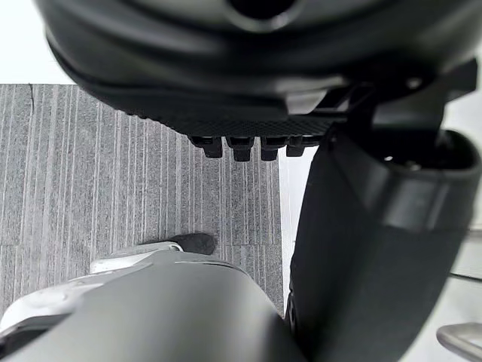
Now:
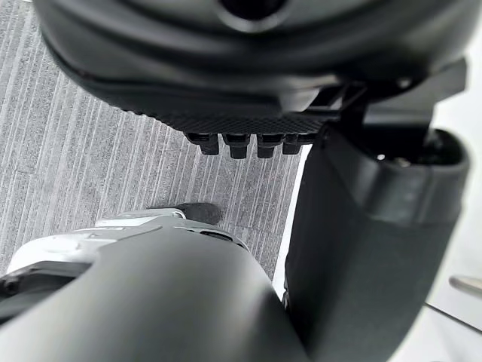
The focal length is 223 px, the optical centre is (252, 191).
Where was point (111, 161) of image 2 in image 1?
[93, 213]
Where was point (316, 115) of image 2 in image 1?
on the gripper
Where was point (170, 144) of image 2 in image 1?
[149, 182]
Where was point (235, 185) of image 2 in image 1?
[222, 206]
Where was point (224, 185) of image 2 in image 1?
[210, 208]
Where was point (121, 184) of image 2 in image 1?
[108, 233]
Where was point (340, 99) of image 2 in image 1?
on the gripper
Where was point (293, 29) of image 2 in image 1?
on the gripper
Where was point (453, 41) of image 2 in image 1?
on the gripper
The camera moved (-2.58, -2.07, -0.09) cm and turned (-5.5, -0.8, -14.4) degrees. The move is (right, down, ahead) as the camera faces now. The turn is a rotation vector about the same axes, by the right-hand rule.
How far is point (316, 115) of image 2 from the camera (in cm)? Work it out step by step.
In image 1: it moves with the camera, so can't triangulate
Depth ≈ 6.5 cm
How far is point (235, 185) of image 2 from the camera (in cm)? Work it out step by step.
In image 1: (222, 206)
Lens distortion: small
With the camera's turn undone = (222, 206) rotated by (5.5, 0.8, 14.4) degrees = (225, 177)
Shift in x = 225 - 235 = -10 px
Pixels from centre = 225 - 252 = -27 px
Depth = (focal length * move right - pixels from centre * move ahead) / shift = (223 * (-2.58) - (-27) * (-0.09)) / (-10) = (-575.34 - 2.43) / (-10) = -577.77 / (-10) = 57.8 cm
